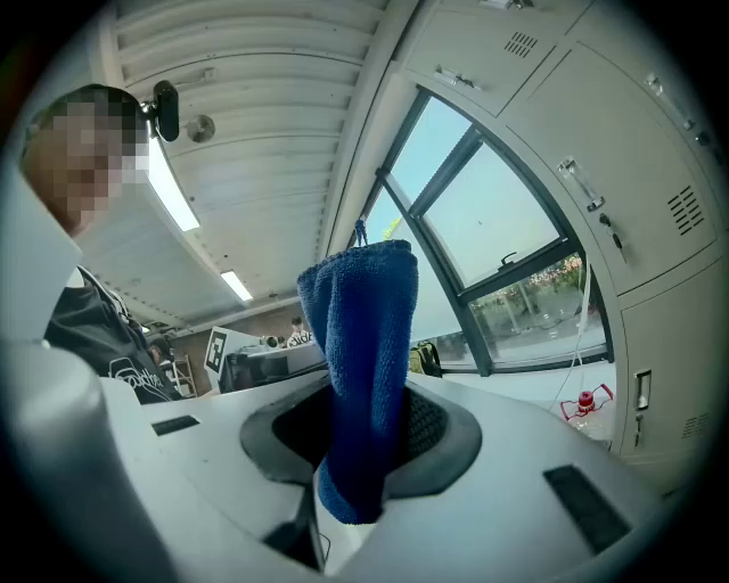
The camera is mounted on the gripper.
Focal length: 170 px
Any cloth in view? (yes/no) yes
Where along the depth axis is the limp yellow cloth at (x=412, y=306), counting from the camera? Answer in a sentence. I can't find the limp yellow cloth in this picture.
